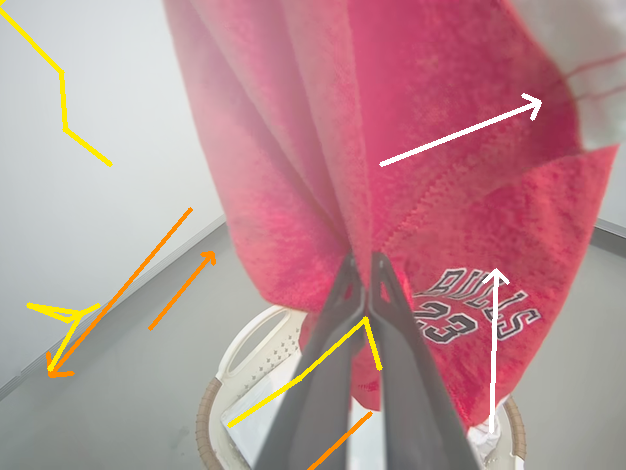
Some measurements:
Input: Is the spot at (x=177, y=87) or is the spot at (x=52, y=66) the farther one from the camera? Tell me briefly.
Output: Looks like the spot at (x=177, y=87).
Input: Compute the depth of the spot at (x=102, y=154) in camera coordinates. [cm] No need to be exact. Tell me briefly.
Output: 46 cm.
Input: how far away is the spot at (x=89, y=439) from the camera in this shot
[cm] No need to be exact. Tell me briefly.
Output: The camera is 49 cm from the spot at (x=89, y=439).
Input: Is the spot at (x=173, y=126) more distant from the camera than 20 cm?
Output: yes
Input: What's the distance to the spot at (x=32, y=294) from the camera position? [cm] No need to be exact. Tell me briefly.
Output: Approximately 47 cm.
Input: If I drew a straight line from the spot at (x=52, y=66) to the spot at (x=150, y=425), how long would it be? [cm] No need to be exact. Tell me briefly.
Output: Approximately 48 cm.
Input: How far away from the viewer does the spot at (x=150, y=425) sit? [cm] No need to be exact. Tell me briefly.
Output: Somewhere near 49 cm.
